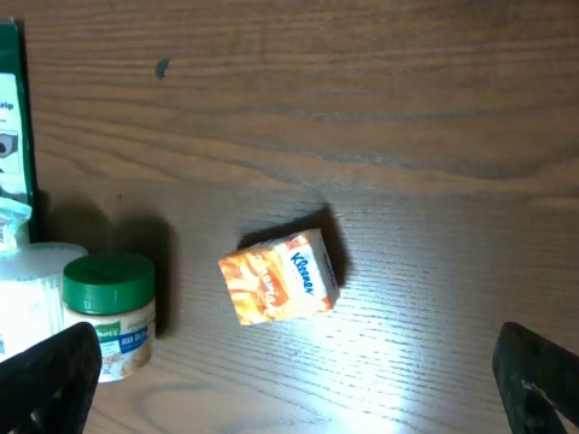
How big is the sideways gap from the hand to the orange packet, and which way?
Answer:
Estimate: 0.01 m left.
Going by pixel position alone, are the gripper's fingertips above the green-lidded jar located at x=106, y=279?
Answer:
No.
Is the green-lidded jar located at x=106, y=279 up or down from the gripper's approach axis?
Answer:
It's down.
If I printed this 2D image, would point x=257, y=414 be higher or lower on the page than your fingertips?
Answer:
In the 2D image, point x=257, y=414 appears lower than the fingertips.
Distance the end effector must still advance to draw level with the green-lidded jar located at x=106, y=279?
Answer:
Roughly 0.17 m ahead of the tips.
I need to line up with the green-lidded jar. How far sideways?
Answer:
That's 0.14 m left.
